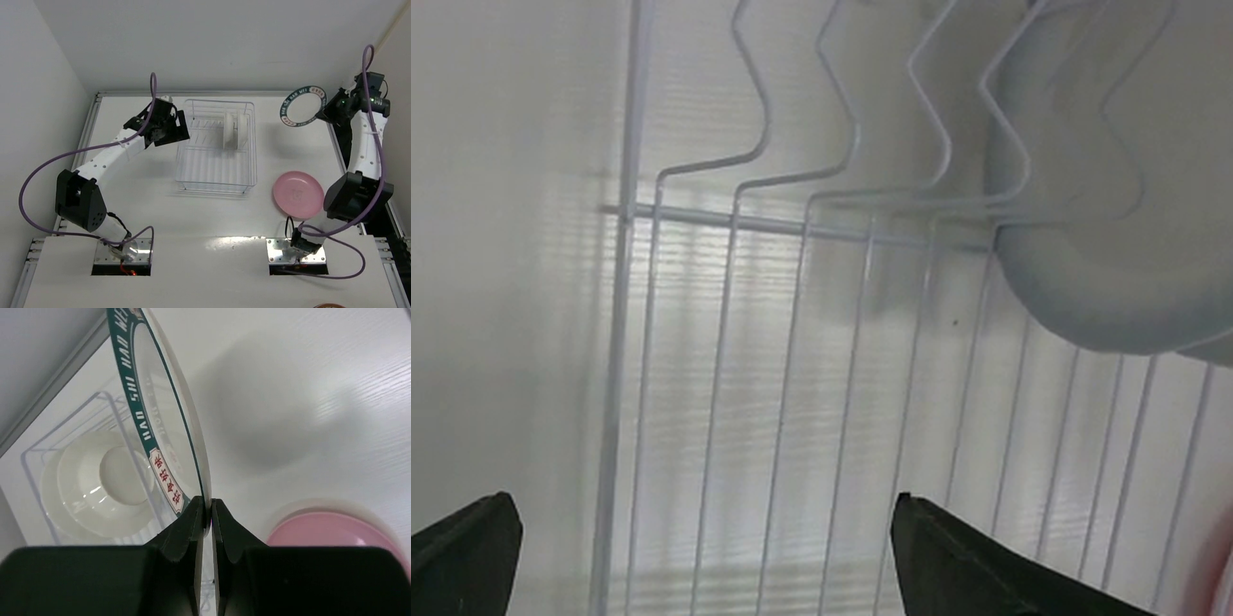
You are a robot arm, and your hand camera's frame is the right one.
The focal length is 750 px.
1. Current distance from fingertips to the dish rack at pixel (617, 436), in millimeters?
About 168 mm from the dish rack at pixel (617, 436).
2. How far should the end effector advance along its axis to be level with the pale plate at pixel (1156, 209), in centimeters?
13.6 cm from the fingertips.
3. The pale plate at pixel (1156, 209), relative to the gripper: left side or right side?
That's right.
